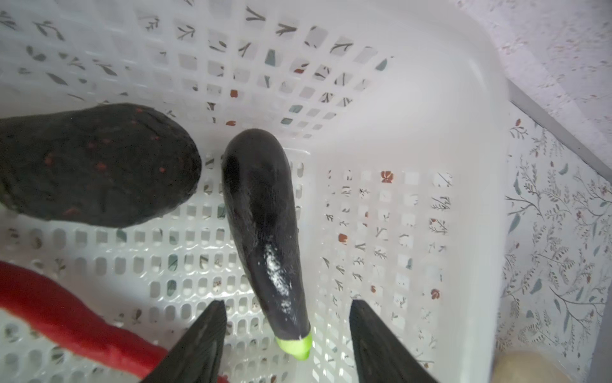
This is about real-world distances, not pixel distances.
Input: Distance between the point at x=363, y=22 and the point at x=347, y=60 please
Output: 1.4 centimeters
Input: Find the depth of the point at x=363, y=22.
[A] 4.4 centimeters
[B] 7.0 centimeters
Output: B
Input: how far away is the point at x=371, y=276 from the point at x=234, y=156
[A] 48.2 centimeters
[B] 22.4 centimeters
[C] 4.8 centimeters
[D] 10.4 centimeters
Output: D
Input: Of the two, the point at x=440, y=268 and the point at x=371, y=276, which is closest to the camera?
[A] the point at x=371, y=276
[B] the point at x=440, y=268
Output: B
Input: Can you see whether the point at x=234, y=156 or the point at x=347, y=60 is farther from the camera?
[A] the point at x=347, y=60
[B] the point at x=234, y=156
Output: B
Input: I want to know how far the point at x=184, y=108 is from the camera.
[A] 11.2 centimeters
[B] 22.6 centimeters
Output: A
